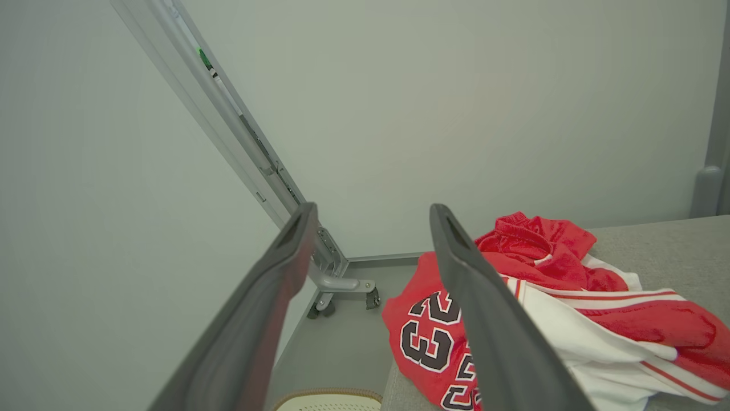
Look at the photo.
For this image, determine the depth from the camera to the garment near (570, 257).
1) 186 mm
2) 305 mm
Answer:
2
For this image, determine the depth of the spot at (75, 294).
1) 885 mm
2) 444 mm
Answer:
2
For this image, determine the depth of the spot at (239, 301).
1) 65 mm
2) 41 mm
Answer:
1
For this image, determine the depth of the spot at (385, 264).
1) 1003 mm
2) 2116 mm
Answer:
1
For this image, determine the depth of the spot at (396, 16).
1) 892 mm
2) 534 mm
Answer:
2
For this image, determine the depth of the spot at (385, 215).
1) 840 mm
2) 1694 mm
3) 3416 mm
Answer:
1
